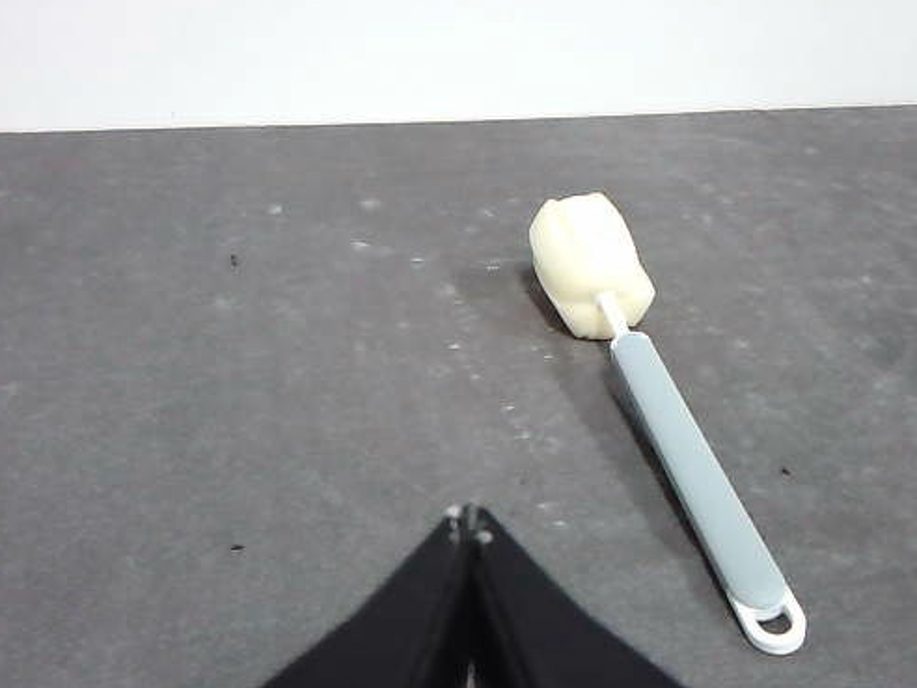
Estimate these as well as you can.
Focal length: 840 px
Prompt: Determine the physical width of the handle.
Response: 1.9cm.

